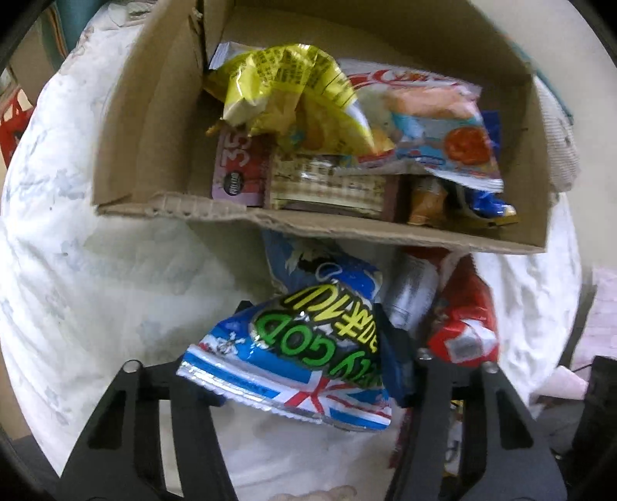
For this photo, is the pale bag @ (436, 131) or the blue snack bag @ (309, 347) closer to the camera? Answer: the blue snack bag
For this photo, is the cardboard box @ (147, 127) or the silver-backed packet @ (413, 293) closer to the camera? Answer: the cardboard box
For this photo, is the point at (385, 440) or the yellow bag @ (293, 93) closer to the camera? Answer: the yellow bag @ (293, 93)
